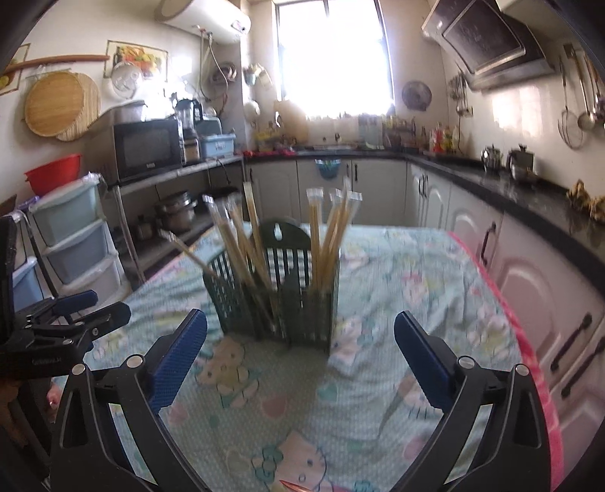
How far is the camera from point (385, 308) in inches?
14.13

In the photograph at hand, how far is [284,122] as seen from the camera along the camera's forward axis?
1990 millimetres

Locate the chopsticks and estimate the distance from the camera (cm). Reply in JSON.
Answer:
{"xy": [329, 235], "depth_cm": 29.9}

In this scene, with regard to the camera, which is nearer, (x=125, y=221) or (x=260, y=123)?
(x=125, y=221)

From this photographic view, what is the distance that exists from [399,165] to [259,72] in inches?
62.75

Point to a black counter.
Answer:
(529, 197)

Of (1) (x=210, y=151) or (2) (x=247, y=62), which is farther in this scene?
(2) (x=247, y=62)

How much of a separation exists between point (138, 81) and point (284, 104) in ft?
4.60

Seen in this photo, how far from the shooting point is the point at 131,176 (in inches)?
30.27

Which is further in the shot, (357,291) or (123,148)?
(123,148)

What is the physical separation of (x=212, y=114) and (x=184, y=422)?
197.2 cm

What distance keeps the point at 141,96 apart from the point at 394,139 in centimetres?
202.1

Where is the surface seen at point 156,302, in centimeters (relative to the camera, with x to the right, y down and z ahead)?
(-30.0, 11.1, 40.7)

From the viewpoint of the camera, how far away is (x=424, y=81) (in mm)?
1502

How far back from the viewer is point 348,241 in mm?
590

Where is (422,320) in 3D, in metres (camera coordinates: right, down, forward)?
(0.193, 0.113, 0.318)

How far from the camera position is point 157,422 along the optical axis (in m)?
0.04

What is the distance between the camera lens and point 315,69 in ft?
5.88

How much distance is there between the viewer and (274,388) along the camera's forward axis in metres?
0.24
